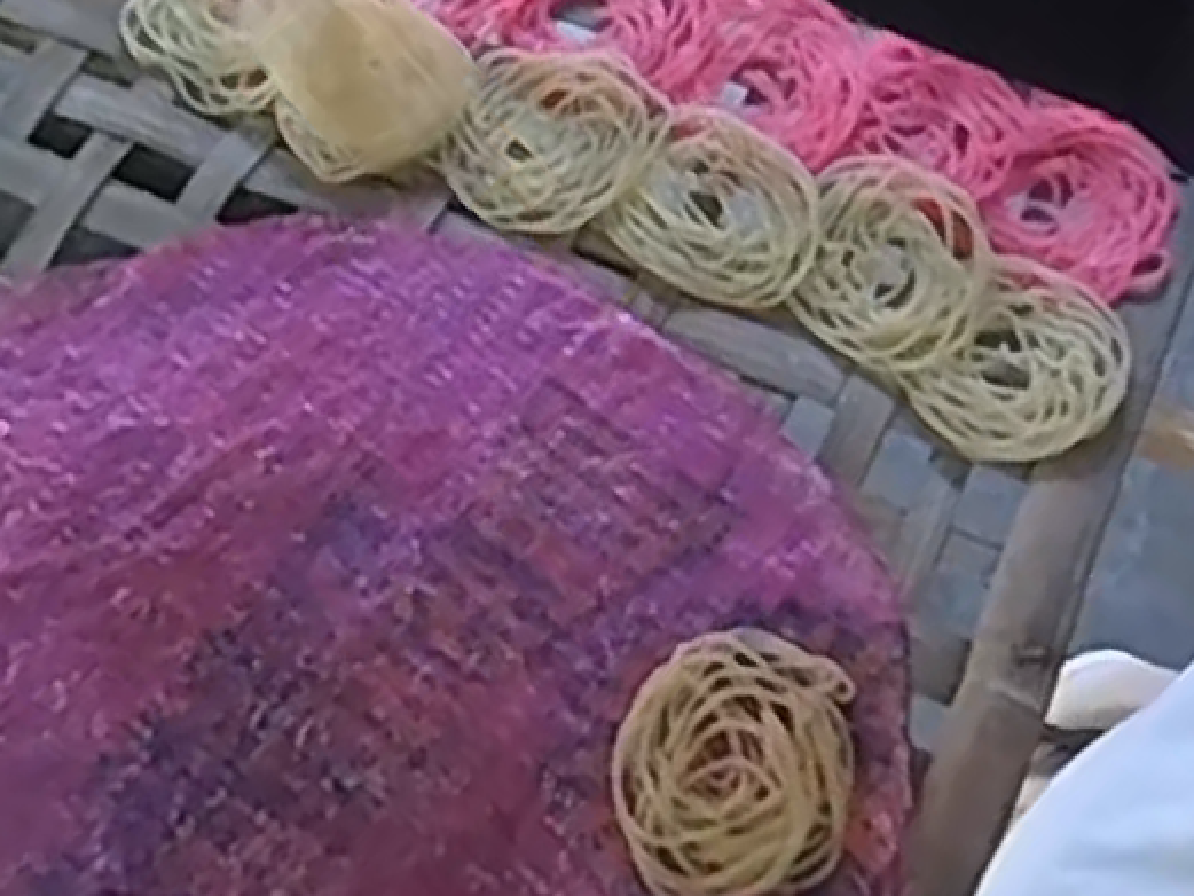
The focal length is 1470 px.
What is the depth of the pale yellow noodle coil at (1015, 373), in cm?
47.8
